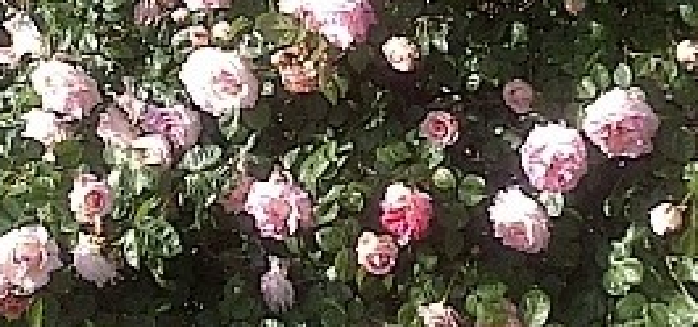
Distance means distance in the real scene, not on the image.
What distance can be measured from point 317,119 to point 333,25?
20cm

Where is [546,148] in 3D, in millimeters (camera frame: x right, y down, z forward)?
(273, -20, 2311)

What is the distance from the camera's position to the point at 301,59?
2483mm

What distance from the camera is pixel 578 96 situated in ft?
7.83

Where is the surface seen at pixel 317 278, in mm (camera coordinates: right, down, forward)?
(-47, 169, 2474)

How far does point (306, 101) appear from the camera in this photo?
2556 mm

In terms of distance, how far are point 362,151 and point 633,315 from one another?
1.65ft

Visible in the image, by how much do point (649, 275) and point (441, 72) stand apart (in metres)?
0.48

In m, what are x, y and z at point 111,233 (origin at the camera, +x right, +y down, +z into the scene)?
(-0.35, 0.10, 2.45)

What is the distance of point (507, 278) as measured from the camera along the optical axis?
94.6 inches

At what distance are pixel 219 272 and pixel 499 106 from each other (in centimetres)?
50

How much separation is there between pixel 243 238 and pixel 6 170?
1.38ft

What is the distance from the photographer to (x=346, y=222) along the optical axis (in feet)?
7.93

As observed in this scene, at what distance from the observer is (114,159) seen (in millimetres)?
2547

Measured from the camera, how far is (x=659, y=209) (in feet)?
7.44

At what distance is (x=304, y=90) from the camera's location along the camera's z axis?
249cm

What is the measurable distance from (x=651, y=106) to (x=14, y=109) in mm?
1187

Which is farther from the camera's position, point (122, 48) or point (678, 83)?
point (122, 48)

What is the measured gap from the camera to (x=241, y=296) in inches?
98.4
